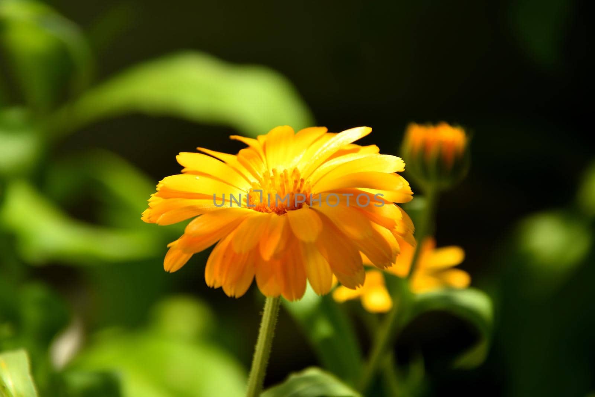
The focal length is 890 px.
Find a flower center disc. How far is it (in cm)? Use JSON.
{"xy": [279, 192], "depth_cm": 21.3}
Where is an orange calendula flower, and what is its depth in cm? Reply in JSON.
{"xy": [287, 211], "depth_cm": 19.9}
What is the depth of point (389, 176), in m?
0.185
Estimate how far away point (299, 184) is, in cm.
21.4
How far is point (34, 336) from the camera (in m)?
0.255
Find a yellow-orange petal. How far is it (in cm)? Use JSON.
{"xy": [363, 167], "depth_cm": 19.0}
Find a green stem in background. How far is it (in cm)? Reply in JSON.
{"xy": [397, 308], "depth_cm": 23.7}
